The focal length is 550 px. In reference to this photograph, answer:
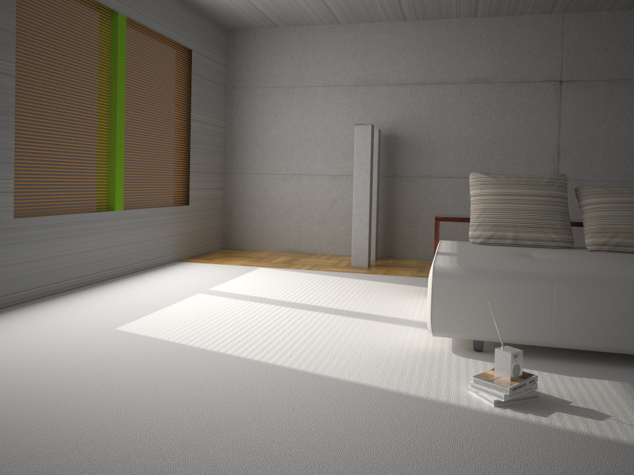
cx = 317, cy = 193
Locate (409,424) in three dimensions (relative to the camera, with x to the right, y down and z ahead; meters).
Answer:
(0.38, 0.96, 2.27)

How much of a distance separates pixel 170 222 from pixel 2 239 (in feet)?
8.04

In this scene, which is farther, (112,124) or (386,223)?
(386,223)

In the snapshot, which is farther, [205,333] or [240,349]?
[205,333]

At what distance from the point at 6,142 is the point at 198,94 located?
125 inches

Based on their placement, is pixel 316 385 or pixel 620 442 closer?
pixel 620 442

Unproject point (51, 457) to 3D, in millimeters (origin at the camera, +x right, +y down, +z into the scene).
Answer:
(-940, 935, 1935)

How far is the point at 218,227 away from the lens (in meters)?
7.71

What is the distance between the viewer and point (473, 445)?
2.11 m

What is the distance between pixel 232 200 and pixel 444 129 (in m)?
3.10

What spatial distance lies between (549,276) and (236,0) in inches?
196

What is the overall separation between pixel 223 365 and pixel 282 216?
15.7ft

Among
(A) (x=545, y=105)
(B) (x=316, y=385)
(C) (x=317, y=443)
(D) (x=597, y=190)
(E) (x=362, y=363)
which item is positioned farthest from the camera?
(A) (x=545, y=105)

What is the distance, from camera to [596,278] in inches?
121

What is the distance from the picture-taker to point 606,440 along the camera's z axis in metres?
2.17

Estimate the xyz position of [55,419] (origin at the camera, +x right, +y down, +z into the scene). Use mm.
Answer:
(-1073, 925, 2244)

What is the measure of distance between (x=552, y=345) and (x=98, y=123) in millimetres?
4277

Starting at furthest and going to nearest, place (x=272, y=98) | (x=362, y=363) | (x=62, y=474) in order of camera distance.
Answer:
(x=272, y=98) > (x=362, y=363) > (x=62, y=474)

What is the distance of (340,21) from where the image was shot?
288 inches

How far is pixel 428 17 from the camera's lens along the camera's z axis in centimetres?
704

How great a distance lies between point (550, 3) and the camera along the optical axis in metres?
6.38

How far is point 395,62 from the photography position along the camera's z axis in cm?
725

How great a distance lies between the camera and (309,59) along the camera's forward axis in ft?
24.7
